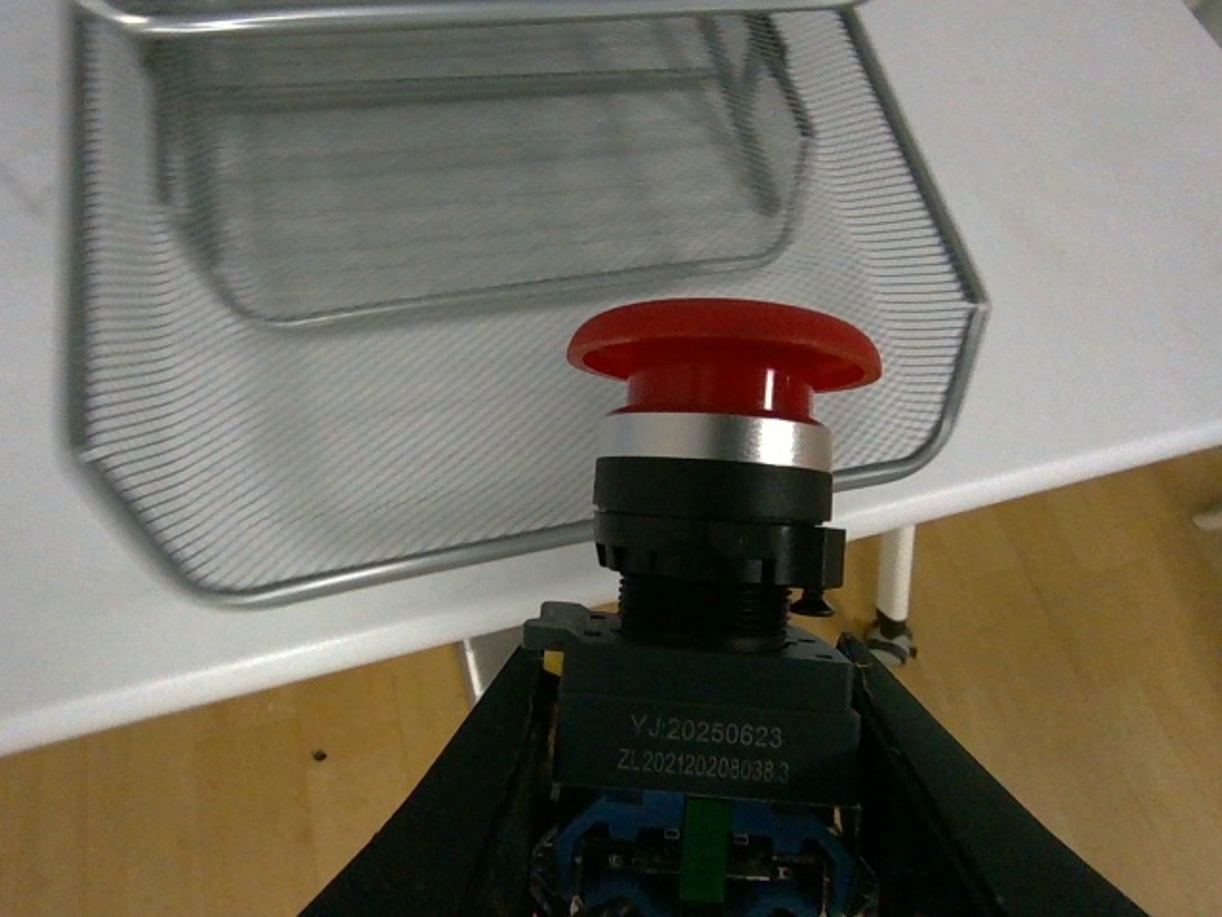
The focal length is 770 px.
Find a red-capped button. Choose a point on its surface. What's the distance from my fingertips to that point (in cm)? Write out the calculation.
Where the fingertips would meet: at (677, 630), depth ≈ 10.2 cm
Red-capped button: at (753, 358), depth ≈ 8.3 cm
Ahead = object depth - fingertip depth = 8.3 - 10.2 = -1.9 cm
Right of the fingertips ≈ 0.7 cm
Down from the fingertips ≈ -3.4 cm
Distance = sqrt(ahead^2 + right^2 + down^2) = sqrt((-1.9)^2 + 0.7^2 + (-3.4)^2) = 4.0 cm
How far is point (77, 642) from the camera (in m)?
0.261
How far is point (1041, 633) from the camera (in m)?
1.079
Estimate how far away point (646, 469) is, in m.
0.084
